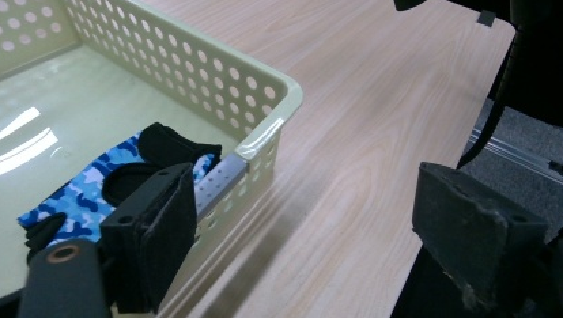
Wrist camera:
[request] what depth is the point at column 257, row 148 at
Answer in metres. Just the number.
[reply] 0.148
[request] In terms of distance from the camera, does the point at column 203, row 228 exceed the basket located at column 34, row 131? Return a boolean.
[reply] False
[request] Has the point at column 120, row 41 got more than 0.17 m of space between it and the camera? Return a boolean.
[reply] True
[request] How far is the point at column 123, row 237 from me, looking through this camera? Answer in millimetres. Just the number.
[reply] 63
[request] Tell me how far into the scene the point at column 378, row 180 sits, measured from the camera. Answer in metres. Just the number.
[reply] 0.245
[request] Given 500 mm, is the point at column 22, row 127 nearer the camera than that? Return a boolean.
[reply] True
